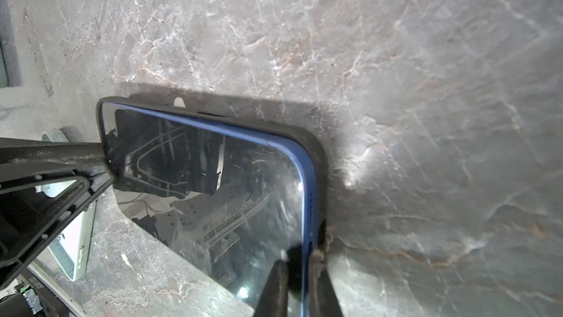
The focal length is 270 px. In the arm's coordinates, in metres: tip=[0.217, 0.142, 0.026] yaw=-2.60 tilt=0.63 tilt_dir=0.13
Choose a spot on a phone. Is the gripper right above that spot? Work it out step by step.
Phone: at (219, 182)
Where the gripper would land: (294, 275)
Error right in the picture ≈ -0.037 m
Error up in the picture ≈ 0.024 m
Picture right, in the arm's axes = (cos(yaw), sin(yaw)) = (cos(-2.60), sin(-2.60)) = (-0.857, -0.516)
Picture up, in the arm's axes = (-sin(yaw), cos(yaw)) = (0.516, -0.857)
Move = error right × picture right + error up × picture up = -0.037 × (-0.857, -0.516) + 0.024 × (0.516, -0.857) = (0.044, -0.001) m
Goal = tip + move = (0.217, 0.142) + (0.044, -0.001) = (0.261, 0.141) m
Length of the move = √(0.044² + (-0.001)²) = 0.044 m
Lined up (within 0.02 m)? 0.044 ≥ 0.02, so no
